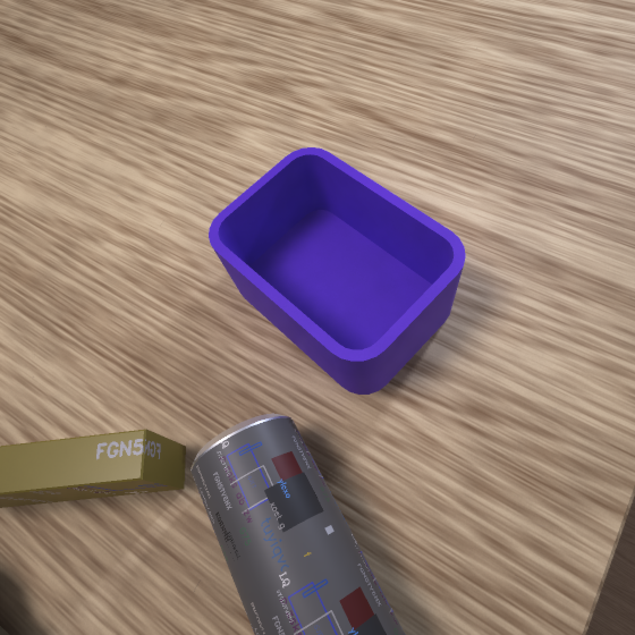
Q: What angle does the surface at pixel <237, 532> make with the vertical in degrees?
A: 62°.
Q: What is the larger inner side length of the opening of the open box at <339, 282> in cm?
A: 10.8 centimetres.
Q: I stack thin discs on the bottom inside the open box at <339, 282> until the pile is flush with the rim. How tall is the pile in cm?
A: 4.9 centimetres.
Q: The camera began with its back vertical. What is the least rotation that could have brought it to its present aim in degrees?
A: 64°.
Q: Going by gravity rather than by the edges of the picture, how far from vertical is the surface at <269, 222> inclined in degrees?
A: 0°.
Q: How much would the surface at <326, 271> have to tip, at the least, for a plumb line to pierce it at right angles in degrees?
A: 0°.
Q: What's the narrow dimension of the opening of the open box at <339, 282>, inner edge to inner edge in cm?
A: 7.4 centimetres.
